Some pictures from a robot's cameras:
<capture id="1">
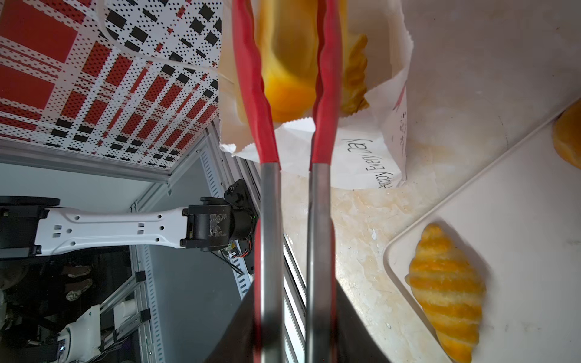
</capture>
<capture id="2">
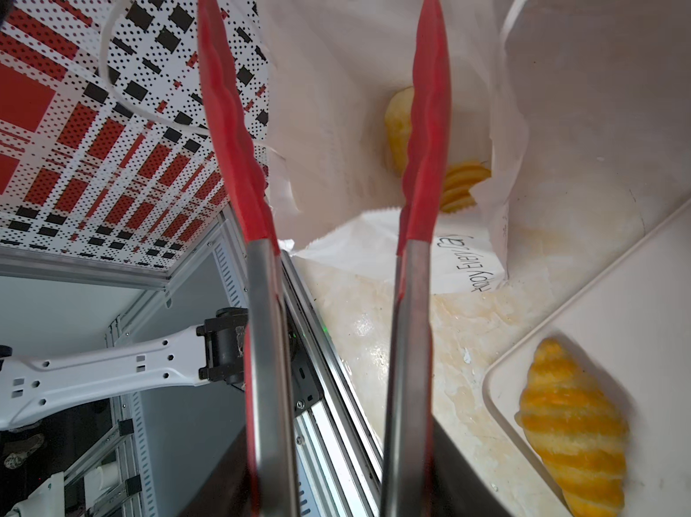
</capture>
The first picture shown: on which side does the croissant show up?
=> right
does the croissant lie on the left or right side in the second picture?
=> right
